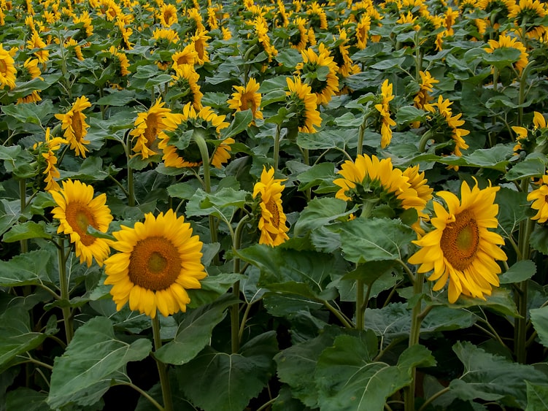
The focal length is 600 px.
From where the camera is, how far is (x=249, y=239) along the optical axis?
236 centimetres

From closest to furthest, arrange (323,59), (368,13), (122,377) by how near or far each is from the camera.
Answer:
(122,377) < (323,59) < (368,13)

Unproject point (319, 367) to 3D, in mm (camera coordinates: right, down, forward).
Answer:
(117, 416, 1542)

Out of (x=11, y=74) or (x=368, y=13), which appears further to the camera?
(x=368, y=13)

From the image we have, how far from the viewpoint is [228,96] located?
3401 millimetres

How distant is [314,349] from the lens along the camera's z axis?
1794 millimetres

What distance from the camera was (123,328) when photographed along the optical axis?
78.7 inches

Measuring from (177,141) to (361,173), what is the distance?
90cm

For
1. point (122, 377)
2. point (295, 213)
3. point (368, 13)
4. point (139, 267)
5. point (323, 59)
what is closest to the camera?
point (139, 267)

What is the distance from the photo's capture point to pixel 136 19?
20.5 ft

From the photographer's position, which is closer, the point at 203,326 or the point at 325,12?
the point at 203,326

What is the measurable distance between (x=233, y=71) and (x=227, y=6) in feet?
12.6

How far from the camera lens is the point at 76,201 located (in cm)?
199

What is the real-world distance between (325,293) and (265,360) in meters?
0.39

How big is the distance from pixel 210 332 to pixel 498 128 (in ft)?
8.36

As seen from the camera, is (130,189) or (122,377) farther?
(130,189)

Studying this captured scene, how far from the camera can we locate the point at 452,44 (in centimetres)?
461

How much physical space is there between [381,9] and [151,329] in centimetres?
523

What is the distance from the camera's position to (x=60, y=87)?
4.21 m

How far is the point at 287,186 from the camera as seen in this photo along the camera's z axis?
2.87 metres

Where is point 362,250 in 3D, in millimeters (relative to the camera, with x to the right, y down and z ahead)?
(214, 110, 1464)

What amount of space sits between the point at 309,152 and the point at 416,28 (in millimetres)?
1712

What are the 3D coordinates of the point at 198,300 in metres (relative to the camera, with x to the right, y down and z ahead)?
(-0.21, 0.26, 1.63)
